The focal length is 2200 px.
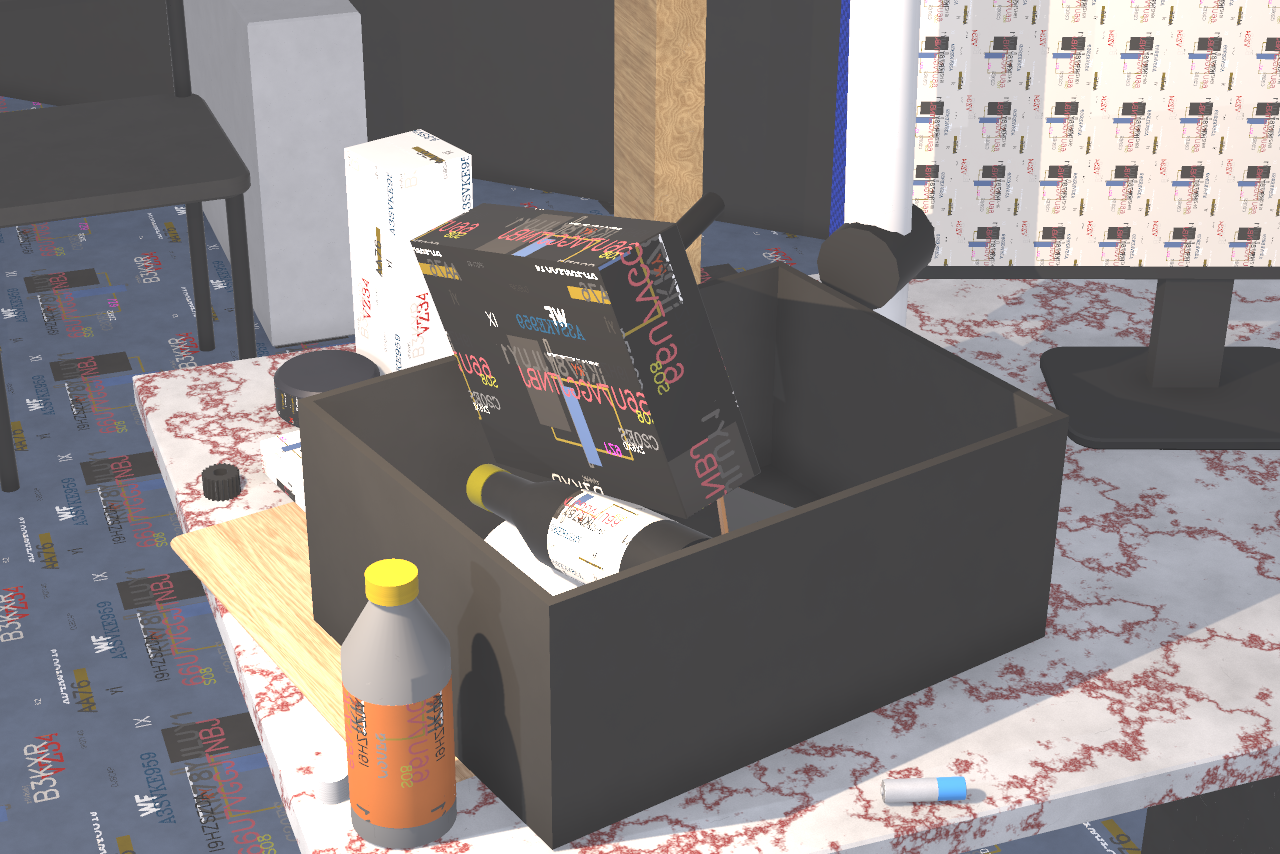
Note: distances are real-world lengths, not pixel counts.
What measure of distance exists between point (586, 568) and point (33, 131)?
91.61 inches

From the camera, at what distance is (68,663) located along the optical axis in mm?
2949

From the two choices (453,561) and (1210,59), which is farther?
(1210,59)

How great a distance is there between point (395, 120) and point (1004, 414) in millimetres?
3219

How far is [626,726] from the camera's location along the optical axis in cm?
128.7

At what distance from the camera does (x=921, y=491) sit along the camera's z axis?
1360 millimetres

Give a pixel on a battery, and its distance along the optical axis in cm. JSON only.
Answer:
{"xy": [923, 789], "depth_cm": 133.0}

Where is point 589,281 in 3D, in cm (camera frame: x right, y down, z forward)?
(-2.9, -8.3, 125.1)

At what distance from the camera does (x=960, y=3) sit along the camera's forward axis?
1645 millimetres

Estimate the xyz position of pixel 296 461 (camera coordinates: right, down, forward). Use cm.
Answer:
(-25.8, 2.6, 164.8)

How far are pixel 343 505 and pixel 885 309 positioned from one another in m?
0.453

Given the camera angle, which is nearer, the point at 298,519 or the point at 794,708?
the point at 794,708

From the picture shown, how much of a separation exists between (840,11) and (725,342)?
252.2 cm

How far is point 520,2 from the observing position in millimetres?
4289

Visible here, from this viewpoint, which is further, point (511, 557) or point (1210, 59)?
point (1210, 59)

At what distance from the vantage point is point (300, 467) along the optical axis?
1.640 m

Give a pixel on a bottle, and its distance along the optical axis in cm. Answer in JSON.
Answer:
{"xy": [398, 714], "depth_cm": 124.7}

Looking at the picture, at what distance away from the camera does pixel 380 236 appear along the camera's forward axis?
68.37 inches

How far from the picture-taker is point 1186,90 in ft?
5.509
